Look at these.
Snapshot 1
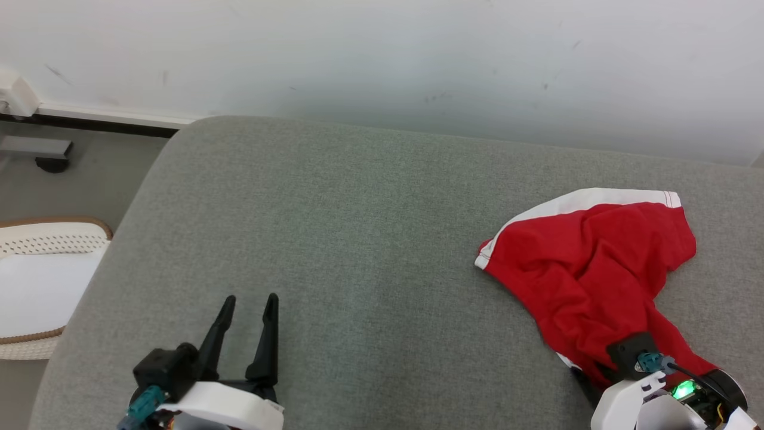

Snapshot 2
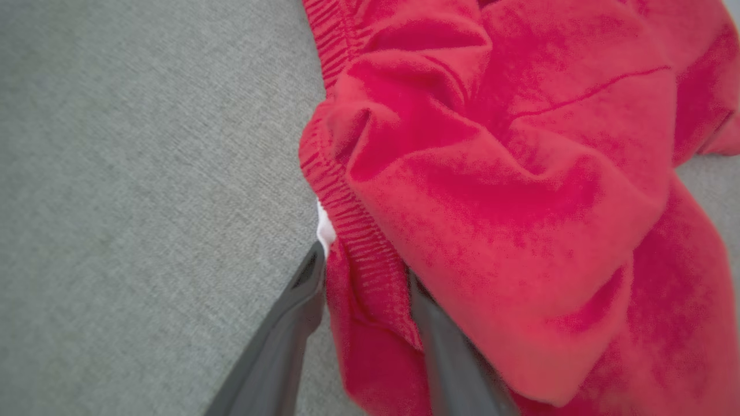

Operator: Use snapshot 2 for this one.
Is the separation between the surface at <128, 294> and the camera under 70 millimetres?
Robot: No.
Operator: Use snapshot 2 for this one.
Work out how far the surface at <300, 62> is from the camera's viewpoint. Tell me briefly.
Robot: Around 123 millimetres.
